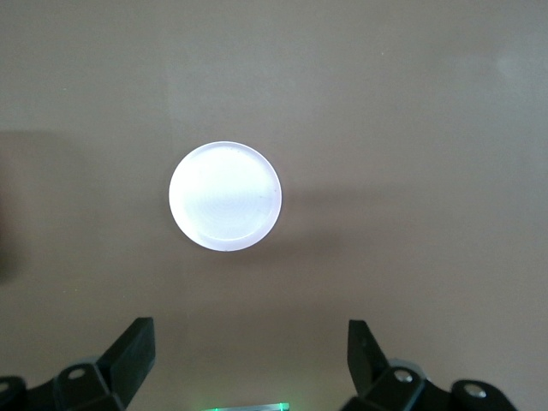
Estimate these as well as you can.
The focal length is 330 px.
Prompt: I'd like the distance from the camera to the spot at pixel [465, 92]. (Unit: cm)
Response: 55.2 cm.

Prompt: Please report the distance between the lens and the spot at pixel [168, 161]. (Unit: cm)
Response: 54.9 cm.

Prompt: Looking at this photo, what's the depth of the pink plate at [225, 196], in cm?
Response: 56.4 cm.

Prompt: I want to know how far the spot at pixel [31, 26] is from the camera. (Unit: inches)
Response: 19.5 in.

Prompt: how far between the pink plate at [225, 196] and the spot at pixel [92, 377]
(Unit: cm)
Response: 46.5 cm.

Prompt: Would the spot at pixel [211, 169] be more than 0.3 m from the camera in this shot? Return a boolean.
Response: True

